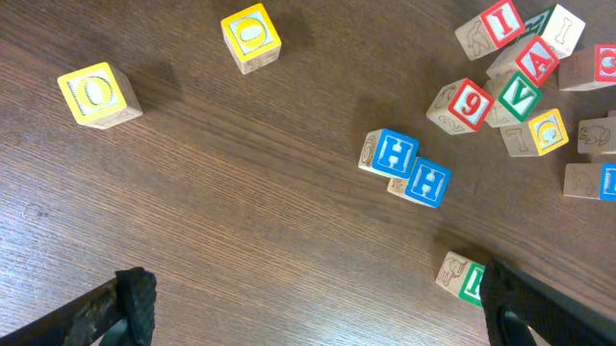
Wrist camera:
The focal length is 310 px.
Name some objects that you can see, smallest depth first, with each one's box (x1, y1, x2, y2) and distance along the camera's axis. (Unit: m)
yellow letter block: [58, 62, 142, 130]; 0.189 m
yellow letter block: [221, 4, 281, 75]; 0.204 m
blue letter block: [372, 129, 420, 179]; 0.224 m
blue letter block: [405, 158, 451, 208]; 0.230 m
yellow letter block: [500, 109, 569, 157]; 0.247 m

